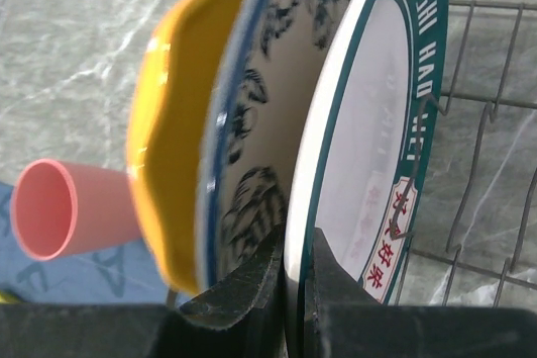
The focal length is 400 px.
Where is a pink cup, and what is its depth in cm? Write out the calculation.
Position in the image: (89, 224)
Opposite edges: (62, 162), (81, 252)
Size in pixels = √((81 − 62)² + (252 − 162)²) = 92 px
Physical size ≈ 7.1 cm
Distance = focal length × physical size ÷ size in pixels = 400 × 7.1 ÷ 92 = 30.9 cm
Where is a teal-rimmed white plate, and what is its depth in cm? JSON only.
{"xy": [367, 139], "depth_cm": 17.9}
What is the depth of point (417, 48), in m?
0.190
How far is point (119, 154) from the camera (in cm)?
41.9
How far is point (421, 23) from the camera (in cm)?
18.3
